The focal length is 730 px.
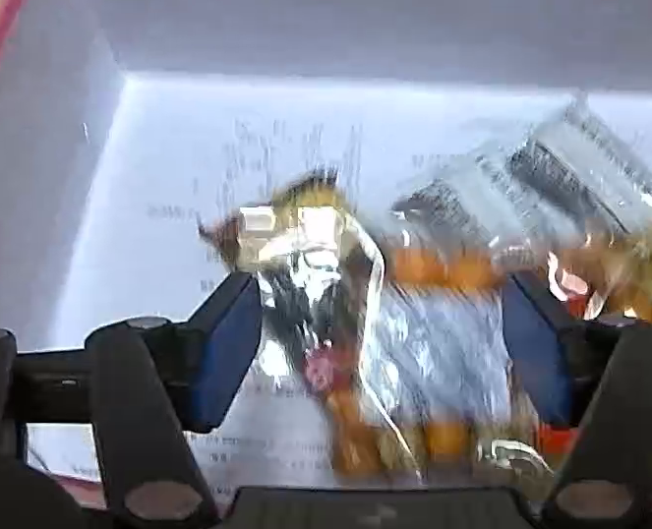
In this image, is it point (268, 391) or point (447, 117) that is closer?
point (268, 391)

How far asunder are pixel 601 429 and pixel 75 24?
0.26m

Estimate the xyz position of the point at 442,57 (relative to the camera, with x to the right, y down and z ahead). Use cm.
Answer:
(5.1, -9.0, 30.8)

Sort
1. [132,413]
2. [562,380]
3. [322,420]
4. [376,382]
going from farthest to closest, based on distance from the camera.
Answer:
[322,420]
[376,382]
[562,380]
[132,413]

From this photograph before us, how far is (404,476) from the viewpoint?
0.771 ft

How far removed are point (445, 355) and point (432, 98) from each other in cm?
13.6

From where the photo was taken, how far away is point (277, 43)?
1.014 ft

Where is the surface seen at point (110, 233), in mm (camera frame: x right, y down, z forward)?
(-90, -11, 300)

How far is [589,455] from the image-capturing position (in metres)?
0.07

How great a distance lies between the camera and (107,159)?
1.038 feet

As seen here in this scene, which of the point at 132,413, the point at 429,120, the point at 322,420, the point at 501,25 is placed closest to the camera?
the point at 132,413

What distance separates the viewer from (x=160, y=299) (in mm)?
288

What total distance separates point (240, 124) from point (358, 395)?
14.2cm

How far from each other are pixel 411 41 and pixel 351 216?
0.266 ft

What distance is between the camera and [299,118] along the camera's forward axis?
1.059 feet

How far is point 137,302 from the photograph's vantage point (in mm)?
287

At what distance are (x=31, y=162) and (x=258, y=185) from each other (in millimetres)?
97

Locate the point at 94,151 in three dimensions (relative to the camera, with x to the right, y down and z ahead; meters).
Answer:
(-0.102, -0.047, 0.309)

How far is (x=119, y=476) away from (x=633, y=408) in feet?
0.19

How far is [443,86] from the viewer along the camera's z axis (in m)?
0.33

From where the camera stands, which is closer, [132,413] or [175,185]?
[132,413]

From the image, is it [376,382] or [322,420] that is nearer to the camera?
[376,382]

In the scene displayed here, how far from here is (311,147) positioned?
31.6 centimetres
